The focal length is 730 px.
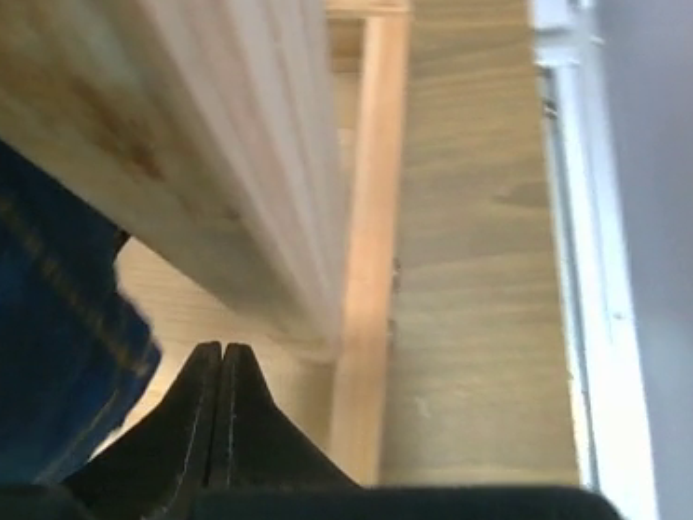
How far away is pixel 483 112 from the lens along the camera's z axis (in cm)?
32.2

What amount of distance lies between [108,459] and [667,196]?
0.795 feet

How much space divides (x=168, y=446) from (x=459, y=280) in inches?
8.98

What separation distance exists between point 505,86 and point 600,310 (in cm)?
10.2

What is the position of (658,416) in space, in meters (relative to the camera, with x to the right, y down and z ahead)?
(0.115, 0.058, 0.287)

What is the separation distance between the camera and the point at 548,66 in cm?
32.7

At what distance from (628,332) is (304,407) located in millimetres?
132

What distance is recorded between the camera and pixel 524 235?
31.1cm

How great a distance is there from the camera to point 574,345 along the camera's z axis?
0.301 m

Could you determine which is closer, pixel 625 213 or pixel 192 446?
pixel 192 446

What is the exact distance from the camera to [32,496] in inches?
1.34

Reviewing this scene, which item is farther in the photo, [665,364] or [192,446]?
[665,364]

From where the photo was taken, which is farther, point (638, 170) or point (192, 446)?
point (638, 170)

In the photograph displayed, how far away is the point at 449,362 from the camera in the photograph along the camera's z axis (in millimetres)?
300

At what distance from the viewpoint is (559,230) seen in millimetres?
313

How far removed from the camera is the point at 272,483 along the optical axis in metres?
0.079

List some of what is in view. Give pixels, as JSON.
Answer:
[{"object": "slanted wooden bar", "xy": [140, 77]}]

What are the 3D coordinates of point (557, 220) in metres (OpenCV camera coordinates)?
(0.086, -0.016, 0.314)
